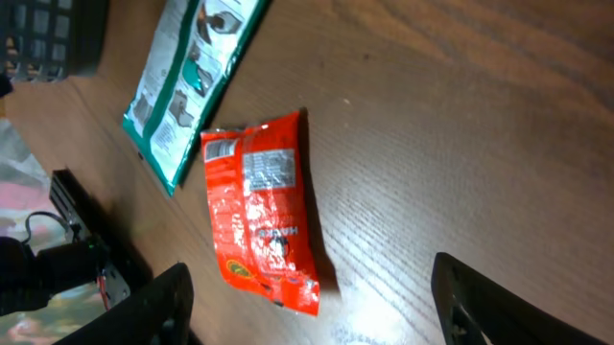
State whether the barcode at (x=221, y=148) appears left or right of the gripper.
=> Left
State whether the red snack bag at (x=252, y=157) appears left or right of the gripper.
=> Left
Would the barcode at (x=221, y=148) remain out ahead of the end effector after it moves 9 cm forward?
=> Yes
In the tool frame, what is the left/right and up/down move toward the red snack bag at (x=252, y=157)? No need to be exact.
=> Left 4 cm, then down 3 cm
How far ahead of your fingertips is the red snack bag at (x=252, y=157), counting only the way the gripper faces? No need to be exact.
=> 17 cm
